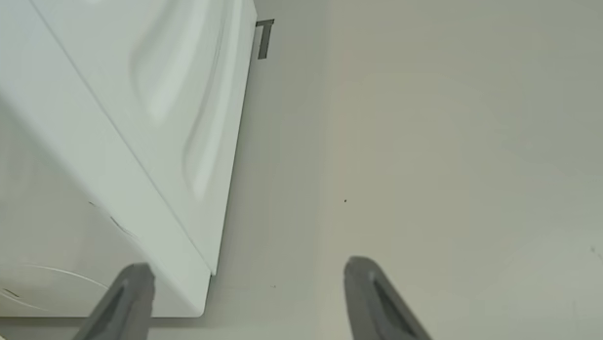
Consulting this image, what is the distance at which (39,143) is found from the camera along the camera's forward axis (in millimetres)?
222

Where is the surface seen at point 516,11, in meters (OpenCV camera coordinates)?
(0.248, -0.182, 0.594)

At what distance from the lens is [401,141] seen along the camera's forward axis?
0.51 meters

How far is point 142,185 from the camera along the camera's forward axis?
1.017ft

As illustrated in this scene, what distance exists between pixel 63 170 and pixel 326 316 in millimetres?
253

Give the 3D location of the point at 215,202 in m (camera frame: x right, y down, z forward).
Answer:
(-0.080, 0.031, 0.436)

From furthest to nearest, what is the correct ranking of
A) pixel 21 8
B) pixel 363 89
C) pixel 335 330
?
pixel 363 89 → pixel 335 330 → pixel 21 8

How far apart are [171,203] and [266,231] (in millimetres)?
140

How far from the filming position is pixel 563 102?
0.50 metres

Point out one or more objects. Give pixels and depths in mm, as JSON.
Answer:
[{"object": "washing machine", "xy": [16, 58], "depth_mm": 209}, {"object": "floor", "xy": [552, 156], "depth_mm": 467}]

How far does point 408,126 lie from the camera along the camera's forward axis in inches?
20.43

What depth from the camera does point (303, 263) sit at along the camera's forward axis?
0.44m

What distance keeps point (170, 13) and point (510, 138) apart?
1.107ft

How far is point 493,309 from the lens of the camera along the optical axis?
0.39 meters

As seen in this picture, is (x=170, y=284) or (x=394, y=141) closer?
(x=170, y=284)

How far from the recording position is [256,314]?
41.5cm

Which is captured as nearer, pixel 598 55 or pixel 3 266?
pixel 3 266

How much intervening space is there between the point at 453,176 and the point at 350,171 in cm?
9.7
